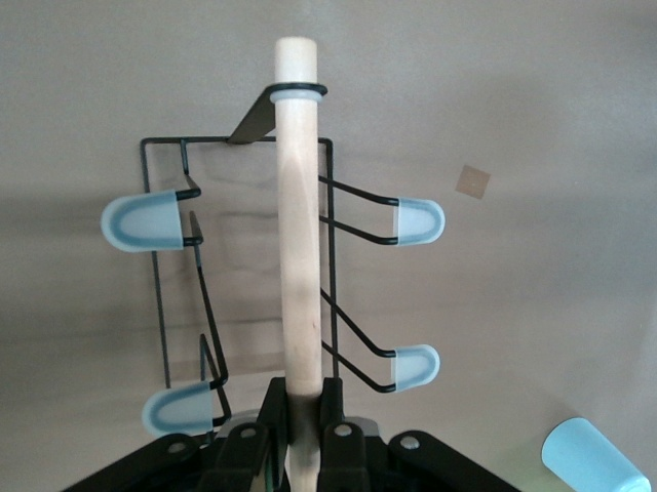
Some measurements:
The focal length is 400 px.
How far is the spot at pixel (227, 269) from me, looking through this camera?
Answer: Somewhere near 30.8cm.
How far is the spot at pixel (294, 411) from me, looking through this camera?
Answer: Somewhere near 14.1cm.
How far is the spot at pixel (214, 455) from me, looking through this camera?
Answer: Somewhere near 11.4cm.
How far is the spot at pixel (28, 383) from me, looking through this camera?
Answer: Somewhere near 29.1cm.
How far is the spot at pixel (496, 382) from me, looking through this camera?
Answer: Somewhere near 42.3cm.
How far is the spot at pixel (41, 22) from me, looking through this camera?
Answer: Somewhere near 23.7cm.
